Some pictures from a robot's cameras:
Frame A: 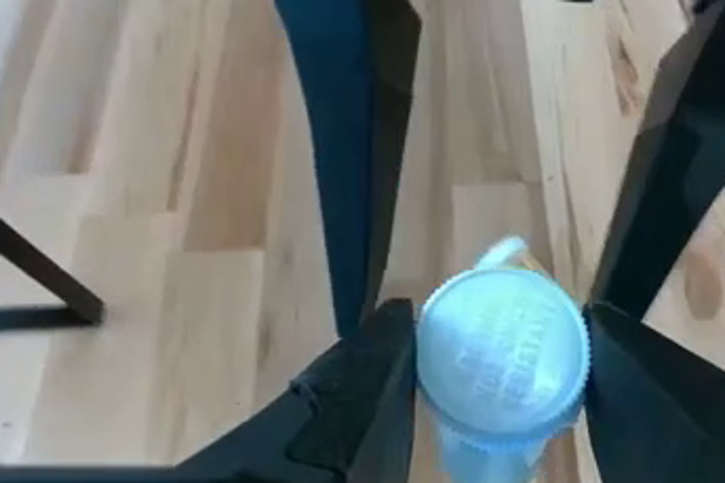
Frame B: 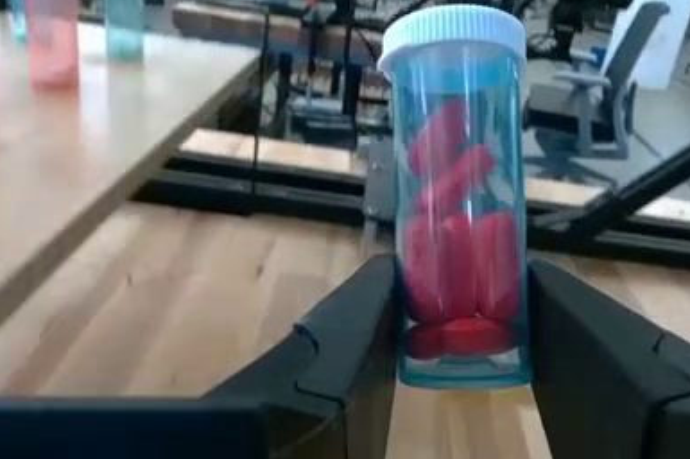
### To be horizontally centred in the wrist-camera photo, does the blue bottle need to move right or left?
left

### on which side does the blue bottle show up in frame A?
right

